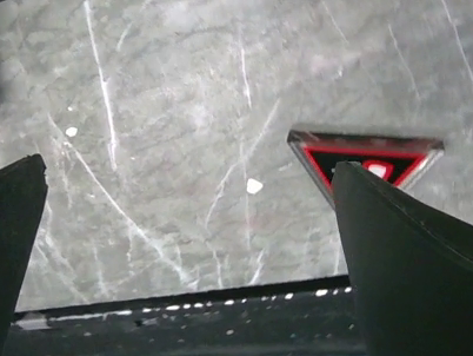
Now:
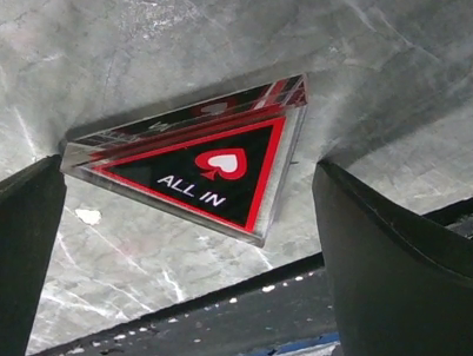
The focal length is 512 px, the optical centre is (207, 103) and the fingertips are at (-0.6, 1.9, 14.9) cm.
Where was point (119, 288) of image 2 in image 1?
[217, 256]
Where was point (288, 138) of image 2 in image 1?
[416, 172]
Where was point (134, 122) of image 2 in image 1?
[336, 133]
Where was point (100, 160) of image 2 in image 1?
[310, 145]
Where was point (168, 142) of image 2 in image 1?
[354, 148]
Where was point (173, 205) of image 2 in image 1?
[326, 194]
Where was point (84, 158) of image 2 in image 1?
[299, 141]
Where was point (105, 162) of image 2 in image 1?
[312, 147]
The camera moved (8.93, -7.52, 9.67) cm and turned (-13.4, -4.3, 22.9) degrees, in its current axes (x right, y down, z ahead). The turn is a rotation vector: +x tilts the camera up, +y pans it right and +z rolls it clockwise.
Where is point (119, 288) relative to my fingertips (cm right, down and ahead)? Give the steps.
Match in image 1: (217, 256)
Lens distortion: small
Corrected for the turn = (217, 256) rotated by (13.4, 4.3, -22.9) degrees = (287, 113)
Shift in y = 113 - 288 = -175 px
Pixels from centre = 113 - 103 = 10 px
Depth = (focal length * move down - pixels from centre * move ahead) / shift = (512 * (-7.52) - 10 * 9.67) / (-175) = (-3850.24 - 96.7) / (-175) = -3946.94 / (-175) = 22.6 cm
Right of the camera = (x - centre x) * depth / focal length = (119 - 207) * 22.6 / 512 = -3.9 cm
Down from the camera = (y - centre y) * depth / focal length = (288 - 103) * 22.6 / 512 = 8.2 cm
From the fingertips = (right, down, depth) - fingertips = (-3.9, 8.2, 22.6) - (-0.6, 1.9, 14.9) = (-3.3, 6.3, 7.7) cm
Between the fingers? no
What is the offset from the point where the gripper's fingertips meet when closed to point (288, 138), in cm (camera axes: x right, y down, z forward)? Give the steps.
Match in image 1: (416, 172)
Lens distortion: small
Corrected for the turn = (416, 172) rotated by (13.4, 4.3, -22.9) degrees = (452, -44)
Shift in y = -44 - 138 = -182 px
Pixels from centre = -44 - 103 = -147 px
Depth = (focal length * move down - pixels from centre * move ahead) / shift = (512 * (-7.52) - (-147) * 9.67) / (-182) = (-3850.24 - (-1421.49)) / (-182) = -2428.75 / (-182) = 13.3 cm
Right of the camera = (x - centre x) * depth / focal length = (288 - 207) * 13.3 / 512 = 2.1 cm
Down from the camera = (y - centre y) * depth / focal length = (138 - 103) * 13.3 / 512 = 0.9 cm
From the fingertips = (right, down, depth) - fingertips = (2.1, 0.9, 13.3) - (-0.6, 1.9, 14.9) = (2.7, -1.0, -1.6) cm
Between the fingers? maybe
